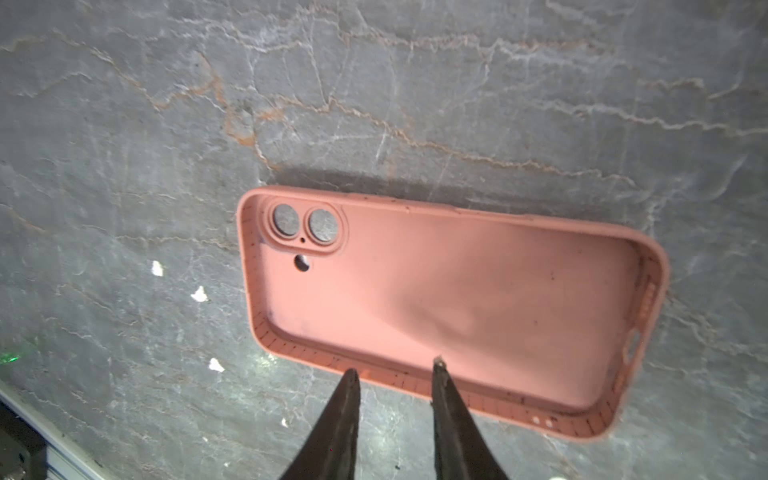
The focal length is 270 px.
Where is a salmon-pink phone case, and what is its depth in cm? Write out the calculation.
Pixel: (457, 299)
Edge pixels: (246, 290), (648, 338)
Size in pixels = √((648 - 246)² + (338 - 290)²) = 405 px
Physical size ≈ 15.3 cm
Distance = focal length · physical size / size in pixels = 270 · 15.3 / 405 = 10.2 cm
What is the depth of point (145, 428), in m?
0.189
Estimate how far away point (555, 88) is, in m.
0.084
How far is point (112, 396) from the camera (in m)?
0.191
